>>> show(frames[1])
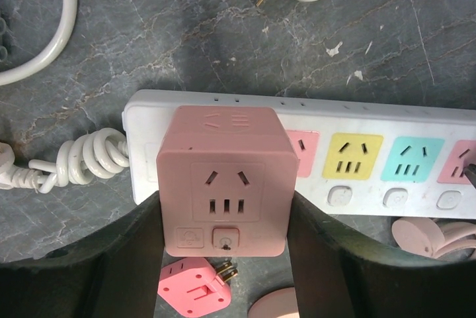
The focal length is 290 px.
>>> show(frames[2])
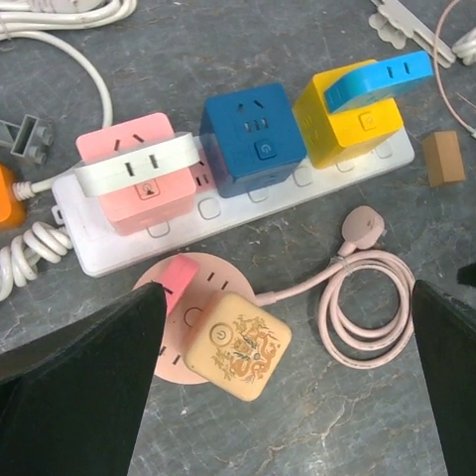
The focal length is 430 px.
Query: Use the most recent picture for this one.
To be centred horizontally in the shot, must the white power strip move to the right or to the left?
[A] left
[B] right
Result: [B]
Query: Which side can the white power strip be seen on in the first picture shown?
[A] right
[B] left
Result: [A]
